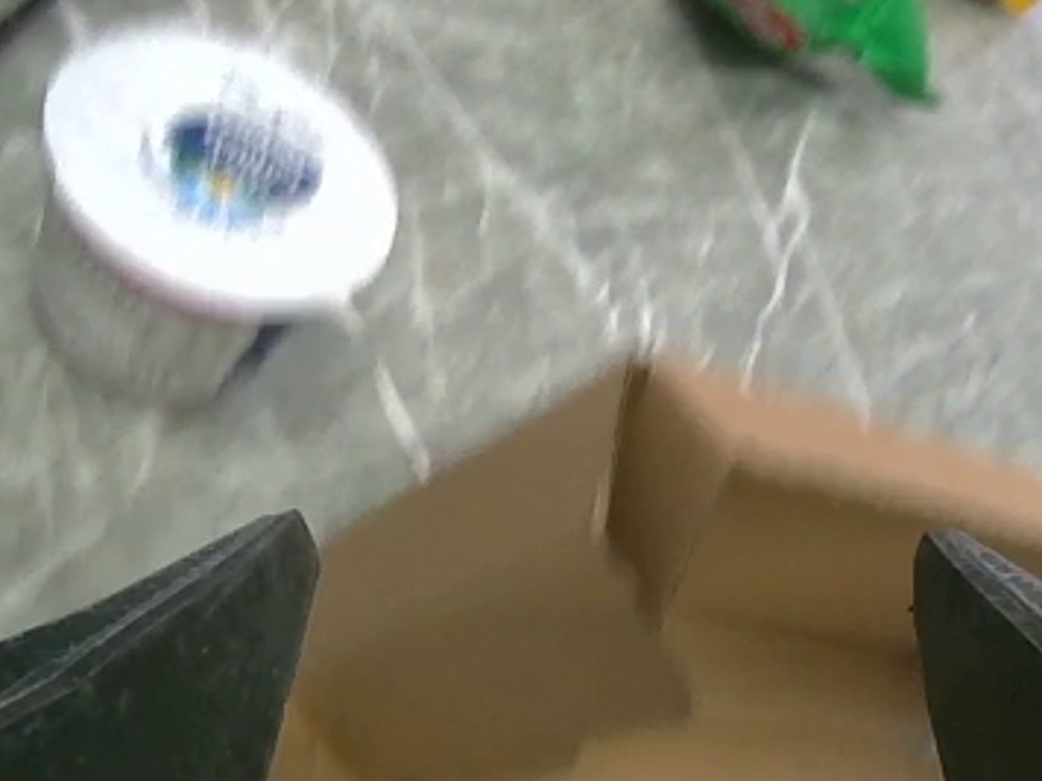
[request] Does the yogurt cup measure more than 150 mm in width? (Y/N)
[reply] N.
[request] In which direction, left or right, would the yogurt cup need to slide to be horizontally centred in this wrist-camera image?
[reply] Right.
